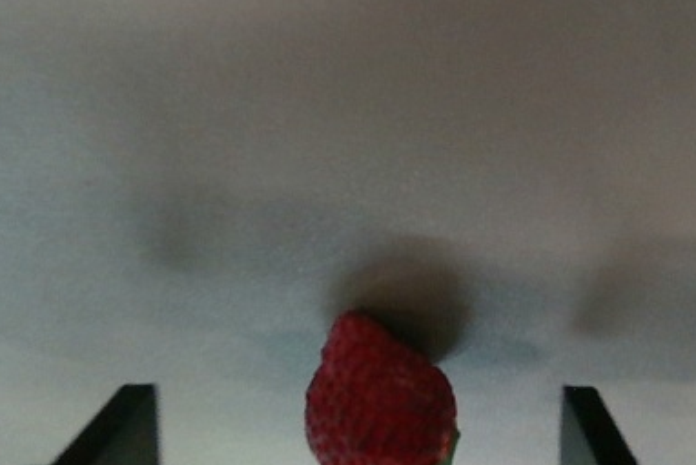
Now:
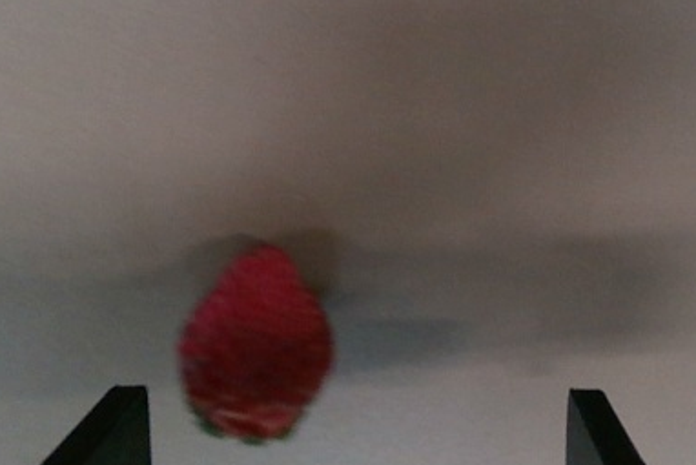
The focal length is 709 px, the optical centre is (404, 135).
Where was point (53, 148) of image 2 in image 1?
out of view
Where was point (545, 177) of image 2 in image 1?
out of view
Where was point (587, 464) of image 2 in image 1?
on the gripper
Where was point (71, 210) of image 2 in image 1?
out of view
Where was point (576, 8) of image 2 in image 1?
out of view
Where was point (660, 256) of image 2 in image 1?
out of view
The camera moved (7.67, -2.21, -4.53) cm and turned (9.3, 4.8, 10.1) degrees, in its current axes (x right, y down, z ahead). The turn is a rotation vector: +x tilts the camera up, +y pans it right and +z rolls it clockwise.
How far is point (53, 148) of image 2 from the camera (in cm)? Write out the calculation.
Match in image 1: out of view, so can't triangulate
Depth ≈ 13.4 cm
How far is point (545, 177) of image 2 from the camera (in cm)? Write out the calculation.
Match in image 1: out of view, so can't triangulate
Depth ≈ 14.5 cm
